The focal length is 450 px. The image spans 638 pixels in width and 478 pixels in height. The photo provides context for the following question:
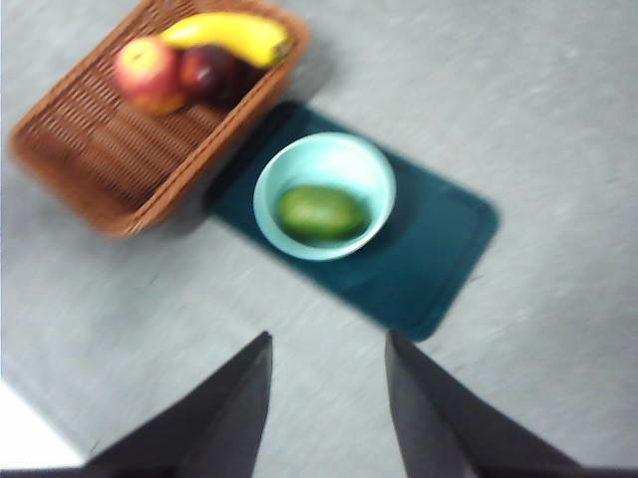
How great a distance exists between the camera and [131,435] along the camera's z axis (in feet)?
0.245

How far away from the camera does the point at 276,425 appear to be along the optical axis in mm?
393

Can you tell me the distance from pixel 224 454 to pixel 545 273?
397mm

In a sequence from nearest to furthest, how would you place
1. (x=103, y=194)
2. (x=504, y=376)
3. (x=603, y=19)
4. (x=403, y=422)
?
(x=403, y=422) → (x=504, y=376) → (x=103, y=194) → (x=603, y=19)

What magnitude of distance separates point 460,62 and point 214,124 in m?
0.282

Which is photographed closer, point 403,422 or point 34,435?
point 403,422

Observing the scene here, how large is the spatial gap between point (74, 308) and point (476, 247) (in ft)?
1.306

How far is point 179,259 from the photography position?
17.99 inches

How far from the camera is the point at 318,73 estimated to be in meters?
0.519

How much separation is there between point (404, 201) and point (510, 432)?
0.386m

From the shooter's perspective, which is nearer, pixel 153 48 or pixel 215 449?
pixel 215 449

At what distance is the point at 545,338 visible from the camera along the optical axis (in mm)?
395

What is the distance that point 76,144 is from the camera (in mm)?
499

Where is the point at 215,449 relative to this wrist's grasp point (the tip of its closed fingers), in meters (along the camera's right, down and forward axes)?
(-0.020, 0.008, -0.044)

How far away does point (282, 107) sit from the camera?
50.5 cm

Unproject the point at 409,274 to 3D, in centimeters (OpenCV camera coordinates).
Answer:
(7.8, 3.5, 42.4)

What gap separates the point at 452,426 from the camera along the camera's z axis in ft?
0.248

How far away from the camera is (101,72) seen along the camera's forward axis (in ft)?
1.615

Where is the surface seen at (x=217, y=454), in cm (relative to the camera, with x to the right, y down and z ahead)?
(-1.9, 3.8, 8.0)

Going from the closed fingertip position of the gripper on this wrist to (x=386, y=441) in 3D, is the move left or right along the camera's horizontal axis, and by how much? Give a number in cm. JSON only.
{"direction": "right", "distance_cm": 4.9}

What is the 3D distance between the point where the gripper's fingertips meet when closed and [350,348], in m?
0.295

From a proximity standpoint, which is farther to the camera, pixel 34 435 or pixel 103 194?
pixel 103 194

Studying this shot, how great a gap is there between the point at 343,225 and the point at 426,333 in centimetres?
12.2

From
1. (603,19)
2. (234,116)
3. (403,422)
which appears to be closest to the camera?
(403,422)

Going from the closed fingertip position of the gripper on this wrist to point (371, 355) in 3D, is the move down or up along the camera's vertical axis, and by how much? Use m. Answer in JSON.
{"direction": "down", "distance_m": 0.076}

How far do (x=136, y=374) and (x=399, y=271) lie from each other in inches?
10.40

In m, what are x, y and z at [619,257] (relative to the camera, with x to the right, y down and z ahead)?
(0.267, 0.018, 0.413)
